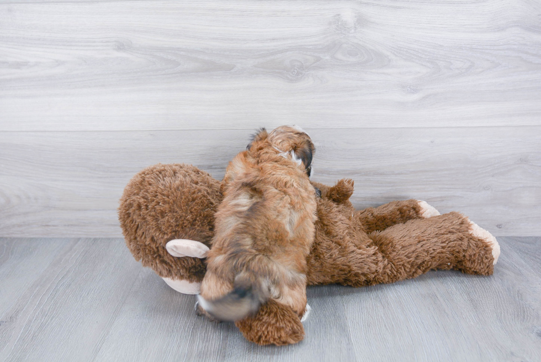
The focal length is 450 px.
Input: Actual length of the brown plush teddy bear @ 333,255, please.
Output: 0.566 m or so.
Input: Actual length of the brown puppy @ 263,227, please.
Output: 0.258 m or so.
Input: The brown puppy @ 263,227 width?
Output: Probably around 0.129 m.
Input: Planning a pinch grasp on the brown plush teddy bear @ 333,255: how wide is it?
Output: Probably around 0.244 m.
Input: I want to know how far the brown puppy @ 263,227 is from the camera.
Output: Estimated at 0.569 m.
